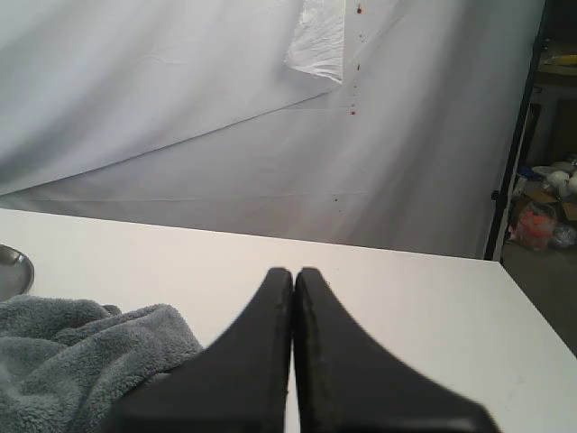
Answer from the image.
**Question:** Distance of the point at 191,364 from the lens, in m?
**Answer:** 0.070 m

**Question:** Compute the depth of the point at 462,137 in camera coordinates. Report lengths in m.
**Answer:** 1.241 m

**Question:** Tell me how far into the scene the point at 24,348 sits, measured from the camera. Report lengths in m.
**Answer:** 0.337 m

